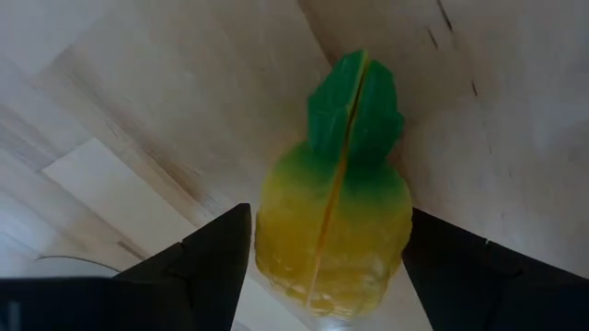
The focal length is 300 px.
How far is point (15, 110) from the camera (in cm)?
11.5
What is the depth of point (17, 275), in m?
0.20
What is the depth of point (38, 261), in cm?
18.5
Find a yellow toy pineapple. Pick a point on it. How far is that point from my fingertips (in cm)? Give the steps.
Where the fingertips would meet: at (324, 220), depth ≈ 11.0 cm
Yellow toy pineapple: at (336, 229), depth ≈ 7.8 cm
Ahead = object depth − fingertip depth = 7.8 − 11.0 = -3.2 cm
Right of the fingertips ≈ 0.0 cm
Down from the fingertips ≈ -0.3 cm
Straight-line distance = √(ahead² + right² + down²) = √((-3.2)² + 0.0² + (-0.3)²) = 3.2 cm
